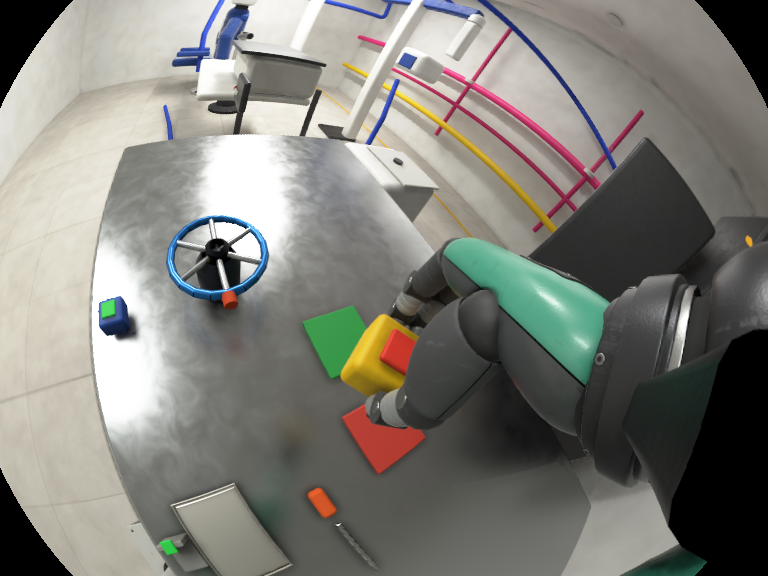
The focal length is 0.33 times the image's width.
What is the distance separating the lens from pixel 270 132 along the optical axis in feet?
8.260

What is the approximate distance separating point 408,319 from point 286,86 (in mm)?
1889

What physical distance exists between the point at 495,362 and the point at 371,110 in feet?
20.161

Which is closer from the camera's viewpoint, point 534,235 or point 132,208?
point 132,208

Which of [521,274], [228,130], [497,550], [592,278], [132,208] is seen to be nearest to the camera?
[521,274]

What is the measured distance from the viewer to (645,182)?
2.544 ft

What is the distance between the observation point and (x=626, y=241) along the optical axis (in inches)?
37.70

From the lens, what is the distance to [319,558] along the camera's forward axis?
23.7 centimetres

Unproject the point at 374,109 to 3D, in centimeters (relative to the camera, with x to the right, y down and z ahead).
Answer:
(-20.9, -393.5, 468.5)

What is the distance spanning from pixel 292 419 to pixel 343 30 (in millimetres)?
7288

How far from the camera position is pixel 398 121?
14.214 ft

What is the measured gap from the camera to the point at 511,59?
7.885 ft

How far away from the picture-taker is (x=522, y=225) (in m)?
3.223

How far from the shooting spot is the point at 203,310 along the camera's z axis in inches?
15.91

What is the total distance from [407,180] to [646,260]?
1522mm

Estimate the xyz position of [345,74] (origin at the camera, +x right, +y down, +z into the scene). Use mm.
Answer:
(-1012, -5612, 5022)

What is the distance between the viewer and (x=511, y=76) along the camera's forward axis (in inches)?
99.92

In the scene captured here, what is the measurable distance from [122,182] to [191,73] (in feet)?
19.287

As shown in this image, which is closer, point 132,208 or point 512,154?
point 132,208

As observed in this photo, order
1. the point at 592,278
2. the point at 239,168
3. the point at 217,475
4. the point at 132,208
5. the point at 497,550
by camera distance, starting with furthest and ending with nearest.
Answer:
1. the point at 592,278
2. the point at 239,168
3. the point at 132,208
4. the point at 497,550
5. the point at 217,475

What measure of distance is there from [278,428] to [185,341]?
0.227 meters

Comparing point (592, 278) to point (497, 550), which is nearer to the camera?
point (497, 550)

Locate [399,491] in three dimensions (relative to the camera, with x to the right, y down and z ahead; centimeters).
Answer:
(2.9, 37.9, 37.0)
